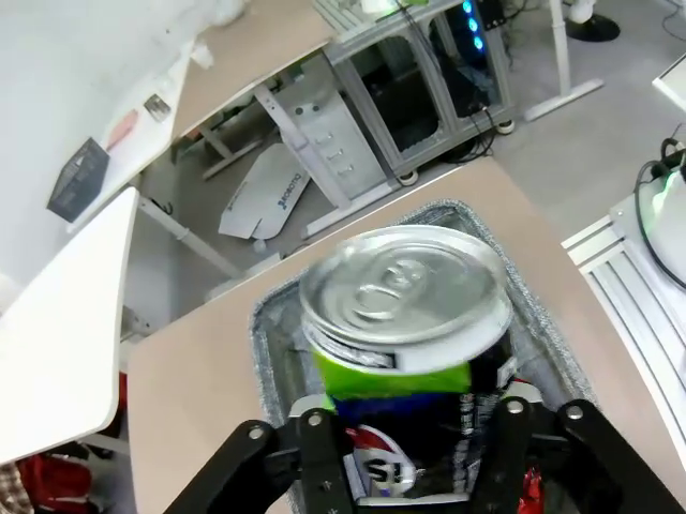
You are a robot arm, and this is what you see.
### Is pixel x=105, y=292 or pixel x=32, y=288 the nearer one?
Pixel x=105, y=292

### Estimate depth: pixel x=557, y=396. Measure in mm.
266 mm

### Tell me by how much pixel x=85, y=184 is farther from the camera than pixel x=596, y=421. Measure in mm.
1062 mm

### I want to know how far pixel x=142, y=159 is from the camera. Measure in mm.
1121 mm

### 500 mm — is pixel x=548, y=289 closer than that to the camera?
Yep

